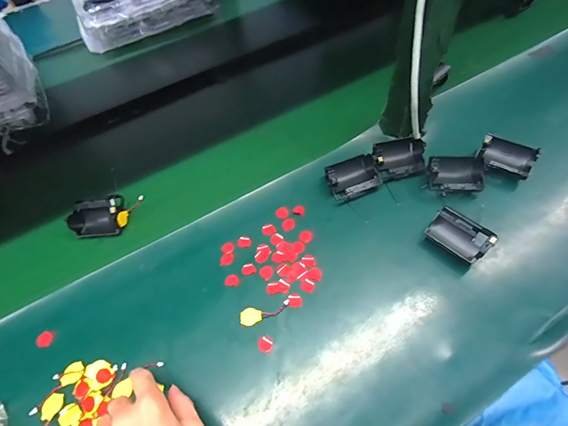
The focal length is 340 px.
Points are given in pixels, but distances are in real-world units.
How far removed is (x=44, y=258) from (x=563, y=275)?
69.0 cm

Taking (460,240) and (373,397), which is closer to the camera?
(373,397)

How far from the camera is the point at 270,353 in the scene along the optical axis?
37.7 centimetres

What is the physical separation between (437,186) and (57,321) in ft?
1.708

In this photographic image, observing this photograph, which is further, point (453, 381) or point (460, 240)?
point (460, 240)

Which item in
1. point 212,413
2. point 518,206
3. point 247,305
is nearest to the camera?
point 212,413

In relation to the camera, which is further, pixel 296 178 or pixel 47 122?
pixel 47 122

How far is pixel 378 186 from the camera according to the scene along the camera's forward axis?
484 mm

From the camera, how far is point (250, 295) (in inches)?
16.24

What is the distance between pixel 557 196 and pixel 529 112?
0.166m

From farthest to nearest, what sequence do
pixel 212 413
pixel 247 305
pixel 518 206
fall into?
pixel 518 206 → pixel 247 305 → pixel 212 413

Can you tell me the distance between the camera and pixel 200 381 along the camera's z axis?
1.198 ft

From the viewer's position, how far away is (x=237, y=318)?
39.8 centimetres

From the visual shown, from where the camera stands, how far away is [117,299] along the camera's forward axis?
417 mm

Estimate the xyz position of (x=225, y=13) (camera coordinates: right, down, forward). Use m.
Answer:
(-0.157, -0.537, 0.913)

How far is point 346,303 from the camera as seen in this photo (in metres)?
0.405

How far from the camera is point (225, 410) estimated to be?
0.349 metres

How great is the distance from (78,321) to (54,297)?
0.047 metres

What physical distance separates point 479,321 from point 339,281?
0.535 feet

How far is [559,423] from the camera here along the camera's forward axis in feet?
1.488

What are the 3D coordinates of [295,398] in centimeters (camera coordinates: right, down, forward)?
(1.2, 19.2, 35.3)

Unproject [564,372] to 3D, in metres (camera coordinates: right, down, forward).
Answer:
(0.883, 0.501, 1.074)

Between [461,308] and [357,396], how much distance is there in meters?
0.160
